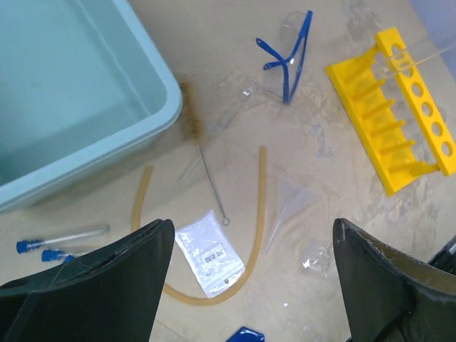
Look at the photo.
To push the blue cap at [27, 245] closer to the white packet at [209, 253], which way in the camera image should the gripper shove it, left or right?

right

On a mirror-reversed display of this view, which side of the white packet at [209, 253] would the blue cap at [27, 245] show up on, right or left?

right

